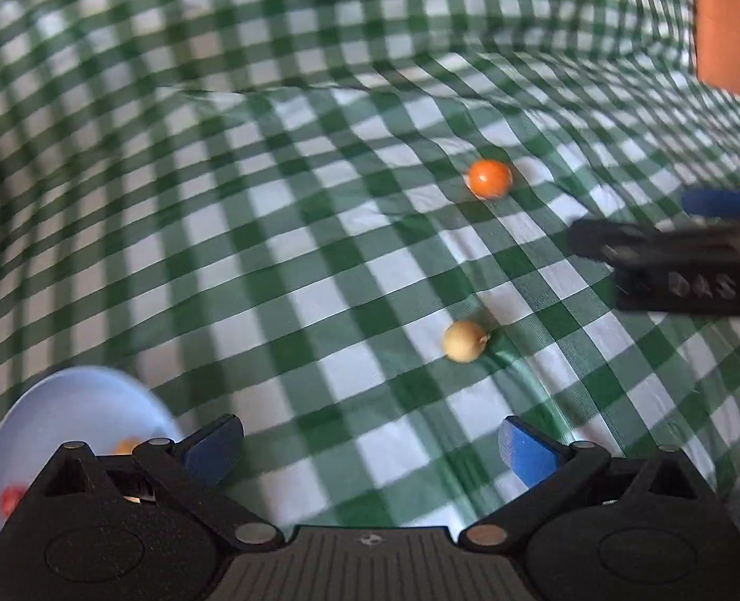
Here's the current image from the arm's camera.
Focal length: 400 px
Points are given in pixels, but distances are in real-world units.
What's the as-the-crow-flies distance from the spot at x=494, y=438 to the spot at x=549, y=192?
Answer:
23.8 cm
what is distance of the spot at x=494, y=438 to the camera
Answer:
20.9 cm
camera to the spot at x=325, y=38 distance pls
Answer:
41.4 cm
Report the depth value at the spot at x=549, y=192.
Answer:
33.1 cm
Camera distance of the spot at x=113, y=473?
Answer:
7.7 cm
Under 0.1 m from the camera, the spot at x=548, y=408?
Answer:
no
